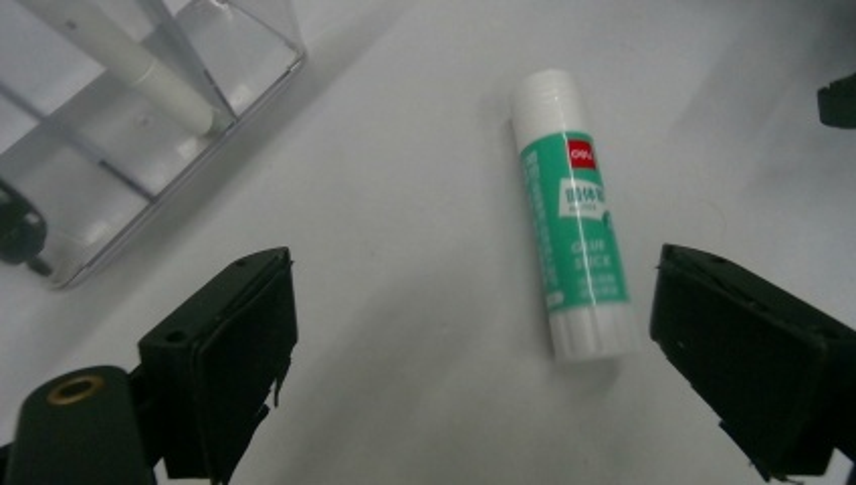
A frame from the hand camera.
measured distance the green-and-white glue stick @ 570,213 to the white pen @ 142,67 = 13.1 centimetres
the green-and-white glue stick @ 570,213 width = 2.3 centimetres
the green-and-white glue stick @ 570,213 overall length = 9.7 centimetres
